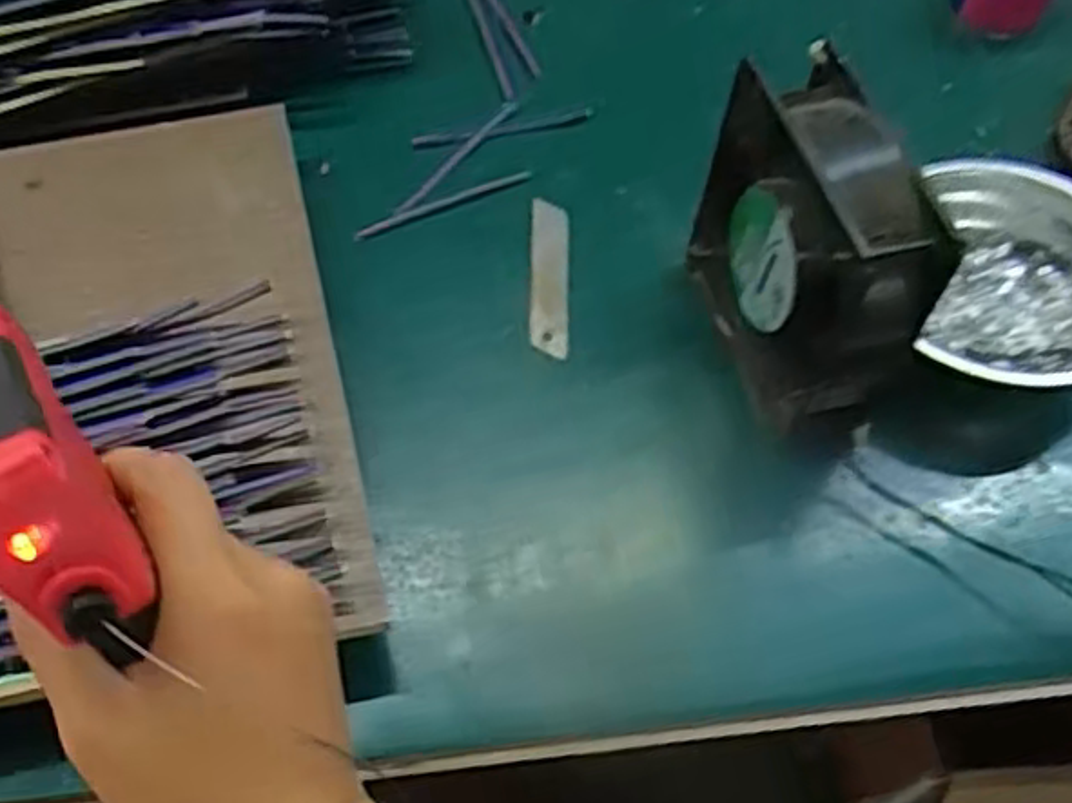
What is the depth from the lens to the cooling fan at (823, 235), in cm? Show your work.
Edge pixels: (738, 65), (899, 378)
Physical span across the view: about 15.0 cm
Span in pixels = sqrt((899 - 738)^2 + (378 - 65)^2) = 352 px
Focal length: about 1050 px
Distance = focal length * physical span / span in pixels = 1050 * 15.0 / 352 = 44.7 cm
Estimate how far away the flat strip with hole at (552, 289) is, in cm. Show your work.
Edge pixels: (551, 202), (549, 359)
Physical span across the view: about 7.9 cm
Span in pixels = sqrt((551 - 549)^2 + (359 - 202)^2) = 157 px
Distance = focal length * physical span / span in pixels = 1050 * 7.9 / 157 = 52.8 cm
